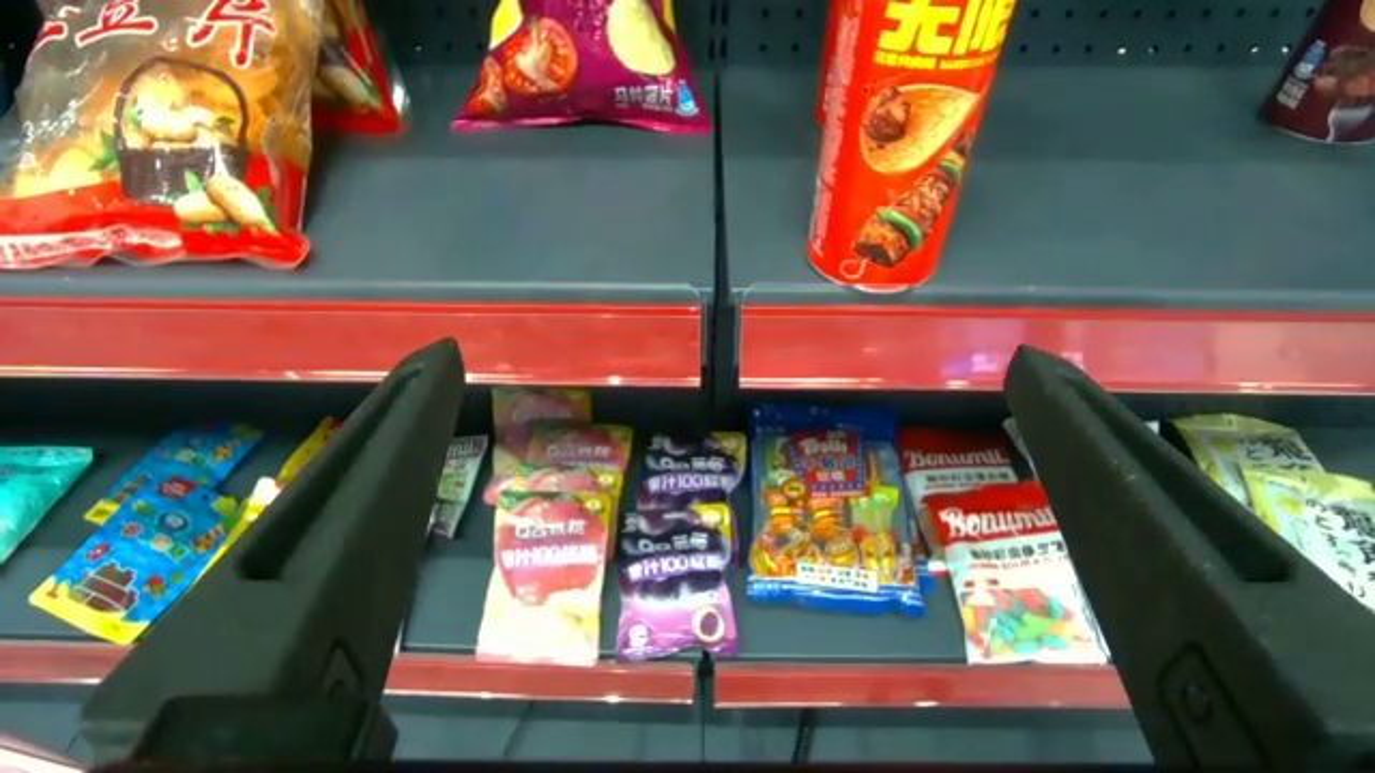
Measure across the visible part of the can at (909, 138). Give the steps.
Actual span ≈ 6.0 cm
Edges: (826, 120), (968, 152)
Span in pixels = √((968 − 826)² + (152 − 120)²) = 146 px
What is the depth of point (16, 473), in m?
0.73
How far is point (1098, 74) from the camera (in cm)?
51.4
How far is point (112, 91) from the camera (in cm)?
33.9
